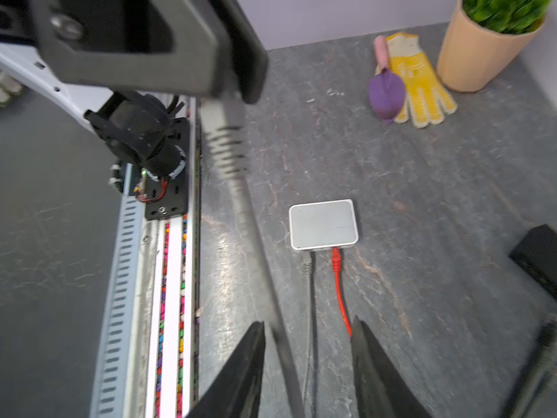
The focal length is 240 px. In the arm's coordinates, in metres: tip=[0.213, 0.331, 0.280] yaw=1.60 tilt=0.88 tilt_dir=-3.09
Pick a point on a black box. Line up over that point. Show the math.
Black box: at (548, 260)
Spot straight below the gripper: (309, 316)
Gap right in the image ≈ 0.340 m
Gap up in the image ≈ 0.066 m
Image right, in the arm's axes = (cos(yaw), sin(yaw)) = (cos(1.60), sin(1.60)) = (-0.029, 1.000)
Image up, in the arm's axes = (-sin(yaw), cos(yaw)) = (-1.000, -0.029)
Move = gap right · image right + gap up · image up = 0.340 · (-0.029, 1.000) + 0.066 · (-1.000, -0.029) = (-0.076, 0.338) m
Target = tip + move = (0.213, 0.331) + (-0.076, 0.338) = (0.137, 0.669) m
Length of the move = √((-0.076)² + 0.338²) = 0.346 m
Lined up already (within 0.02 m)? 0.346 ≥ 0.02, so no
